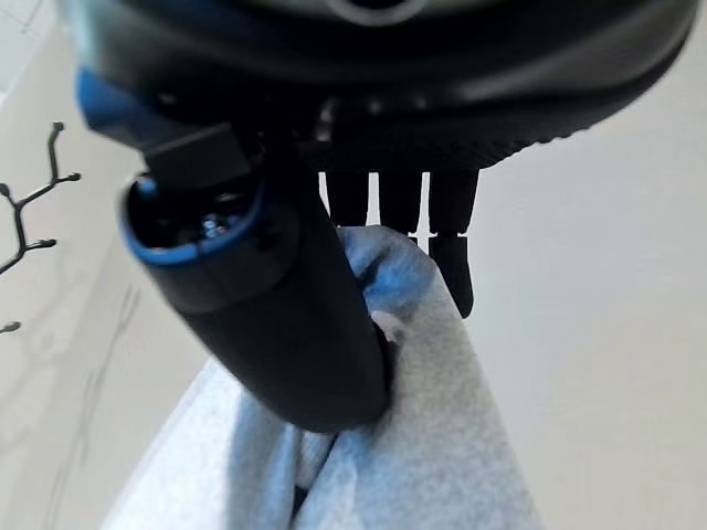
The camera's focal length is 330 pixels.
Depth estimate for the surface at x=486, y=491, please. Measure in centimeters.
approx. 6.3cm
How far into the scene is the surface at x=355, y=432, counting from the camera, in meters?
approx. 0.072m
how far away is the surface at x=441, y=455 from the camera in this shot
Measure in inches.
approx. 2.6in
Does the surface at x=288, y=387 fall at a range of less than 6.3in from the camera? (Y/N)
Y
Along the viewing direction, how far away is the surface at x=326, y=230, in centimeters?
approx. 6.0cm
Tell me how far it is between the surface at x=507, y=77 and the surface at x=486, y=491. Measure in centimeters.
approx. 7.2cm
